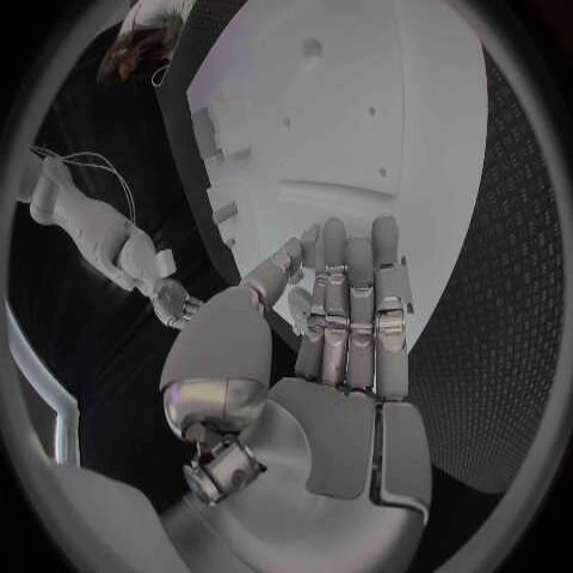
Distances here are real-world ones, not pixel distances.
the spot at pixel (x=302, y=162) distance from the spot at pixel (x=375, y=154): 6 centimeters
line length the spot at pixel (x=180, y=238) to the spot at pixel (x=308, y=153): 126 centimeters
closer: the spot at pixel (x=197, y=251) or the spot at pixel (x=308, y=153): the spot at pixel (x=308, y=153)
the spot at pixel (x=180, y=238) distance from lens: 104 centimeters
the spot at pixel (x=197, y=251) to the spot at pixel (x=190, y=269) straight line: 14 centimeters
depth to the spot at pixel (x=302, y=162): 12 centimeters
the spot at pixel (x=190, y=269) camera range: 119 centimeters
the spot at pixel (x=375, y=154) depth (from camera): 8 centimeters
